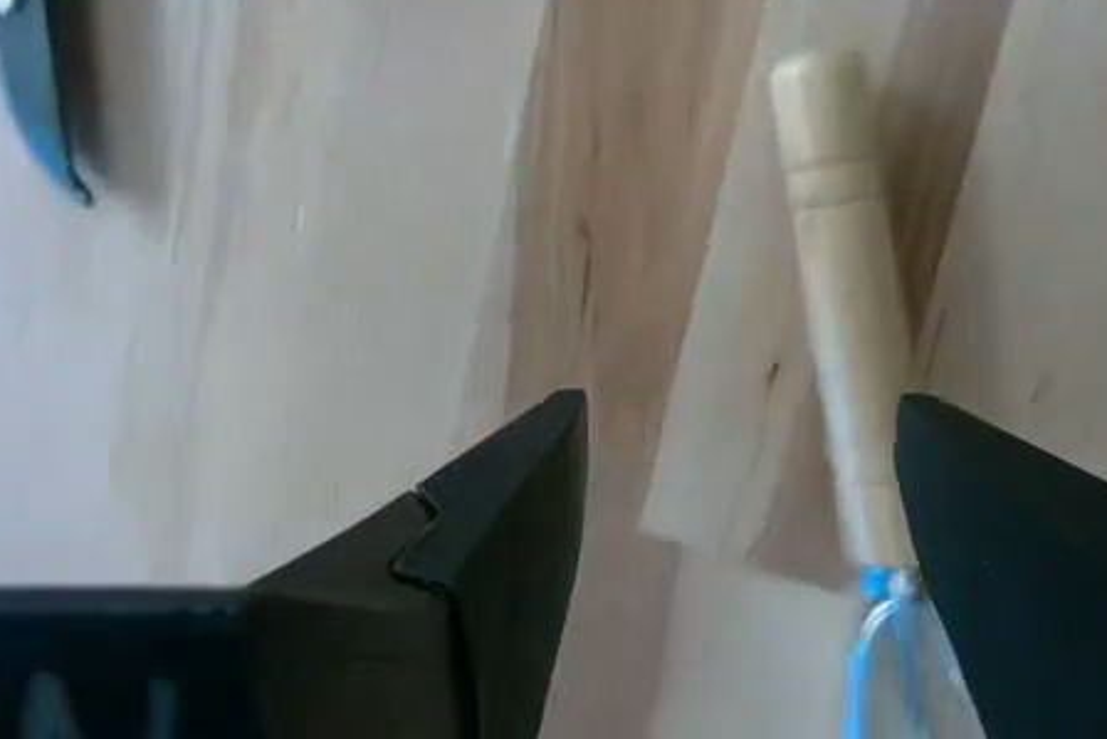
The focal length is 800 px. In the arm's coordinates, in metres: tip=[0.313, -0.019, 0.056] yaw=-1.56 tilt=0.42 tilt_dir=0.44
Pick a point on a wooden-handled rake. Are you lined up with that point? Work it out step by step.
Wooden-handled rake: pixel (843, 295)
Going straight down, the gripper lands at: (767, 404)
Gap right in the image: about 0.014 m
Gap up in the image: about 0.021 m
Image right, in the arm's axes = (cos(yaw), sin(yaw)) = (cos(-1.56), sin(-1.56)) = (0.011, -1.000)
Image up, in the arm's axes = (-sin(yaw), cos(yaw)) = (1.000, 0.011)
Move = gap right * image right + gap up * image up = 0.014 * (0.011, -1.000) + 0.021 * (1.000, 0.011) = (0.021, -0.014) m
Goal = tip + move = (0.313, -0.019) + (0.021, -0.014) = (0.334, -0.033) m
Length of the move = sqrt(0.021^2 + (-0.014)^2) = 0.025 m
Lined up (within 0.02 m)? 0.025 >= 0.02, so no
